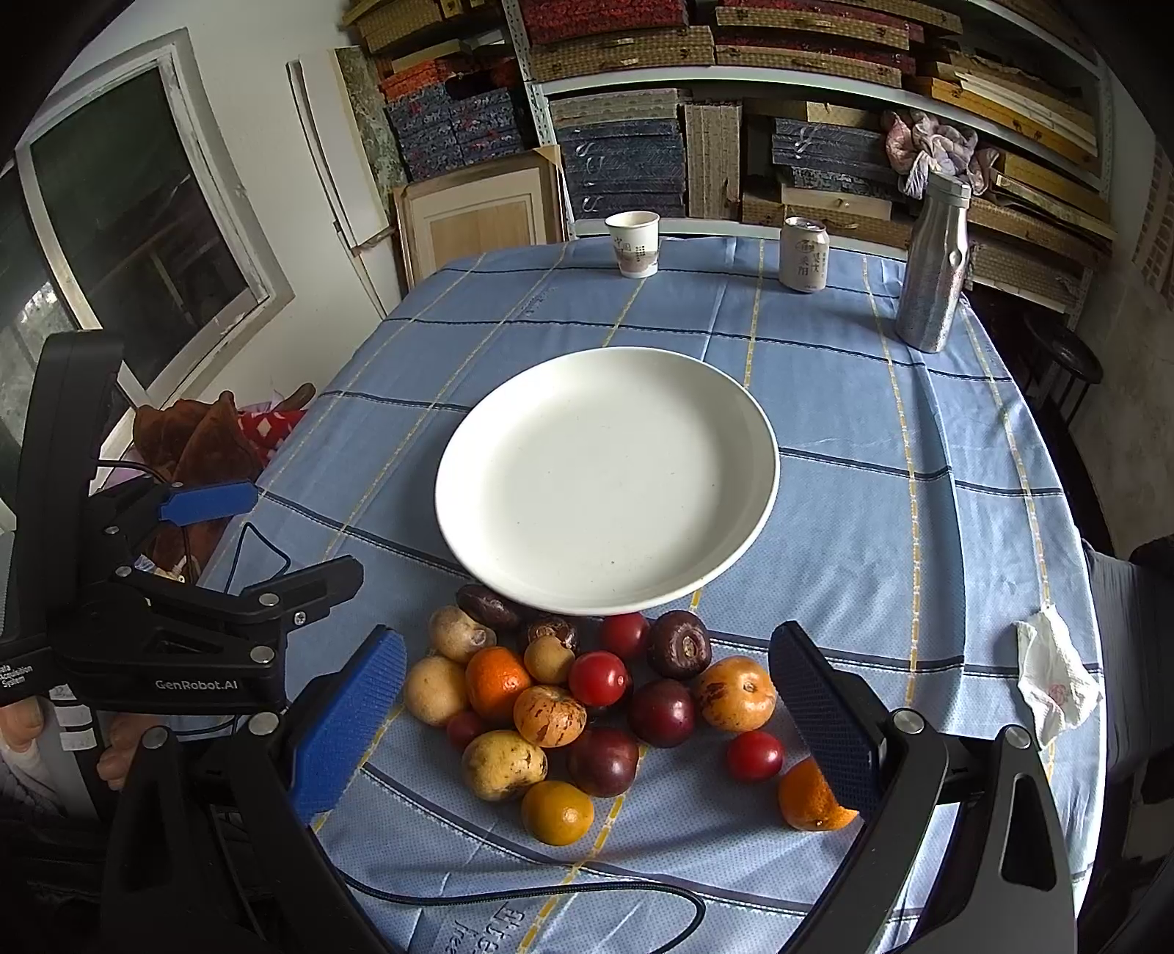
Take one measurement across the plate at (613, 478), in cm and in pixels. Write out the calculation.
Real span ≈ 25.5 cm
Edges: (435, 508), (777, 454)
Span in the image = √((777 - 435)² + (508 - 454)²) = 346 px
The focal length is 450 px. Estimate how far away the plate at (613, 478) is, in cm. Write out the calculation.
Depth = focal length × real span / span in the image = 450 × 25.5 / 346 = 33.2 cm
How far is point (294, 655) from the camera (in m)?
0.303
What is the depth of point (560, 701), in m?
0.216
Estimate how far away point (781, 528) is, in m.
0.308
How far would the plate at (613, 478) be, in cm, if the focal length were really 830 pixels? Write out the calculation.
Depth = focal length × real span / span in the image = 830 × 25.5 / 346 = 61.2 cm
